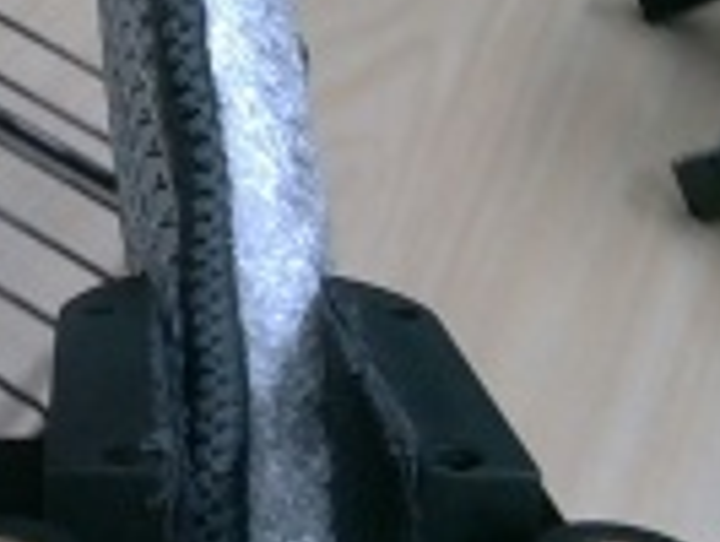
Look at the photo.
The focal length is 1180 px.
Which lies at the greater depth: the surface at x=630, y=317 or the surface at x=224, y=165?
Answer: The surface at x=630, y=317.
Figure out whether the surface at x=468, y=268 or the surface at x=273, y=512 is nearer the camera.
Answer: The surface at x=273, y=512.
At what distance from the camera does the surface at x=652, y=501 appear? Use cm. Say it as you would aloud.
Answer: Thirty centimetres.
